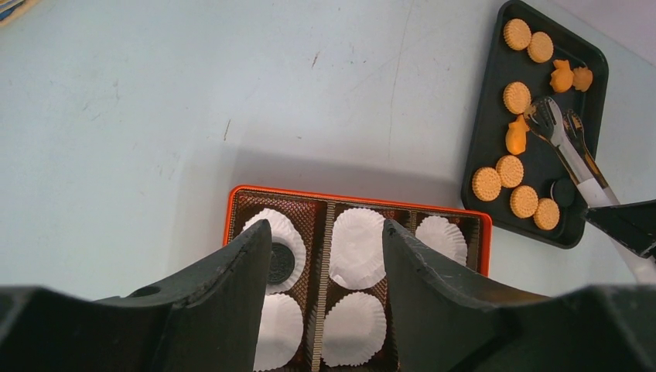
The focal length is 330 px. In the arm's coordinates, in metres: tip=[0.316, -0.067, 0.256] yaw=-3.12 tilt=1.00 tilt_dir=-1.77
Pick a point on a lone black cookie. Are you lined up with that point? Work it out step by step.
Lone black cookie: at (280, 263)
Spot straight below the gripper: (258, 220)
Offset right in the picture ≈ 0.023 m
Offset up in the picture ≈ -0.049 m
Picture right, in the arm's axes = (cos(yaw), sin(yaw)) = (cos(-3.12), sin(-3.12)) = (-1.000, -0.022)
Picture up, in the arm's axes = (-sin(yaw), cos(yaw)) = (0.022, -1.000)
Move = offset right × picture right + offset up × picture up = 0.023 × (-1.000, -0.022) + (-0.049) × (0.022, -1.000) = (-0.024, 0.048) m
Target = tip + move = (0.316, -0.067) + (-0.024, 0.048) = (0.292, -0.019) m
Distance to move = √((-0.024)² + 0.048²) = 0.054 m
Lined up (within 0.02 m)? 0.054 ≥ 0.02, so no
